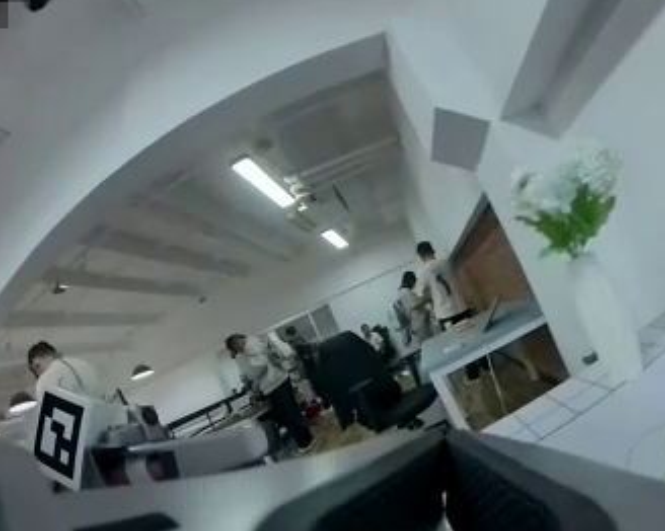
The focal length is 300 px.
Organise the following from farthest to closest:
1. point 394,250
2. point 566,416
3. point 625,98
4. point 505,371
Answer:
1. point 394,250
2. point 505,371
3. point 625,98
4. point 566,416

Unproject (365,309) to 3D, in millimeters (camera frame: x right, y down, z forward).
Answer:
(574, 780, 5495)

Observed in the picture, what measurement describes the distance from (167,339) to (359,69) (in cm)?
641.5

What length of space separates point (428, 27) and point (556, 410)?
136.1 centimetres

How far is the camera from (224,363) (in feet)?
18.98

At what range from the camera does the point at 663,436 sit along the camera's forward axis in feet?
0.53

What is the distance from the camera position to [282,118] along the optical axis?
9.614 feet

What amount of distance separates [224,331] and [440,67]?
6.00 m

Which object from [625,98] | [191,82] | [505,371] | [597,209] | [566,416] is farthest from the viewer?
[505,371]

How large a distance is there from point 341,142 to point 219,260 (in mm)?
3631

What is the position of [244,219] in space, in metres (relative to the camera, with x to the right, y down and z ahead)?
(-1.432, -0.724, 5.171)

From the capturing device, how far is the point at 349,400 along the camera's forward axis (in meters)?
2.12

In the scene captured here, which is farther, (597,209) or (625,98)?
(625,98)

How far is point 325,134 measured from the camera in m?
3.35

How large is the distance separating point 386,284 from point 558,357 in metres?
3.90

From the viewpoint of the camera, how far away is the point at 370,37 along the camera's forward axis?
118.5cm

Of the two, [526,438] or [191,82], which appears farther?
[191,82]

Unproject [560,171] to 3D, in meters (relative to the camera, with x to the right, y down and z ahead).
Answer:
(0.262, -0.121, 0.288)

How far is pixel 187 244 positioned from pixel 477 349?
5.09m

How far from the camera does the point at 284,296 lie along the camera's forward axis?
19.361 feet

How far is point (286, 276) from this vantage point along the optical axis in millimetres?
5943

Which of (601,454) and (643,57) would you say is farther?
(643,57)

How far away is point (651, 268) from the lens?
1.790 ft
